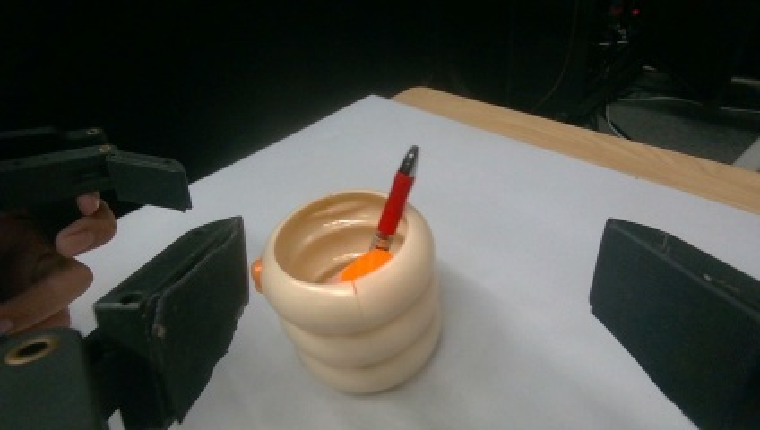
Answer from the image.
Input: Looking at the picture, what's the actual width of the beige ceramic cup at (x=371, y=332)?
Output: About 9.8 cm across.
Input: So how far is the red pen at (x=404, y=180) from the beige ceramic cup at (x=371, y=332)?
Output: Looks like 8.4 cm.
